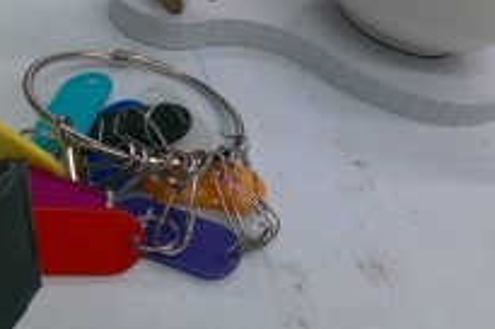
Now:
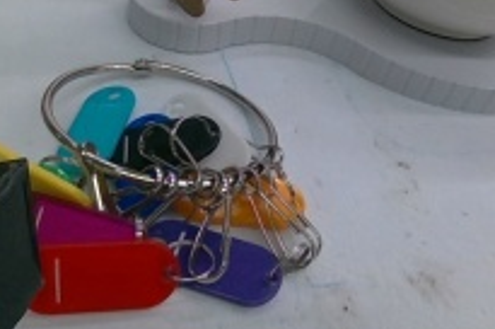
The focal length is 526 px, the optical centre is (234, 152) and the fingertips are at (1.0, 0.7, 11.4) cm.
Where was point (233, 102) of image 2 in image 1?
[204, 96]
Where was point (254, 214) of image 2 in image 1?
[219, 195]
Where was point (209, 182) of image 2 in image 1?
[179, 161]
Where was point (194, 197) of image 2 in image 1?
[163, 174]
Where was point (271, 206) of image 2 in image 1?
[235, 189]
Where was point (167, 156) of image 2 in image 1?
[141, 137]
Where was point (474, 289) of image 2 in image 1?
[418, 277]
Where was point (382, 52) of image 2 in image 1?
[348, 60]
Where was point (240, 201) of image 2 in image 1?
[205, 184]
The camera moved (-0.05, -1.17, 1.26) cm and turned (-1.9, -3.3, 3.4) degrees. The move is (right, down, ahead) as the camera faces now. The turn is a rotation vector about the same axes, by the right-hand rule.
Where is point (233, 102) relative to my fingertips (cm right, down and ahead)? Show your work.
Match in image 1: (204, 96)
Lens distortion: small
Without the rotation = (204, 96) rotated by (1.9, 3.3, -3.4) degrees = (230, 79)
Shift in y = 79 − 102 = -23 px
Pixels from centre = 79 − 152 = -73 px
Depth = (focal length × move down − pixels from centre × move ahead) / shift = (526 × (-1.17) − (-73) × 1.26) / (-23) = (-615.42 − (-91.98)) / (-23) = -523.44 / (-23) = 22.8 cm
Right of the camera = (x − centre x) × depth / focal length = (233 − 234) × 22.8 / 526 = 0.0 cm
Down from the camera = (y − centre y) × depth / focal length = (102 − 152) × 22.8 / 526 = -2.2 cm
Offset = (right, down, depth) − fingertips = (0.0, -2.2, 22.8) − (1.0, 0.7, 11.4) = (-1.0, -2.9, 11.4) cm
Between the fingers? no
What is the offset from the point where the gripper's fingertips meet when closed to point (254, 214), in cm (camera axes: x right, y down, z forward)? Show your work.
Match in image 1: (219, 195)
Lens distortion: small
Without the rotation = (219, 195) rotated by (1.9, 3.3, -3.4) degrees = (251, 177)
Shift in y = 177 − 214 = -37 px
Pixels from centre = 177 − 152 = 25 px
Depth = (focal length × move down − pixels from centre × move ahead) / shift = (526 × (-1.17) − 25 × 1.26) / (-37) = (-615.42 − 31.5) / (-37) = -646.92 / (-37) = 17.5 cm
Right of the camera = (x − centre x) × depth / focal length = (254 − 234) × 17.5 / 526 = 0.7 cm
Down from the camera = (y − centre y) × depth / focal length = (214 − 152) × 17.5 / 526 = 2.1 cm
Offset = (right, down, depth) − fingertips = (0.7, 2.1, 17.5) − (1.0, 0.7, 11.4) = (-0.3, 1.4, 6.1) cm
Between the fingers? no
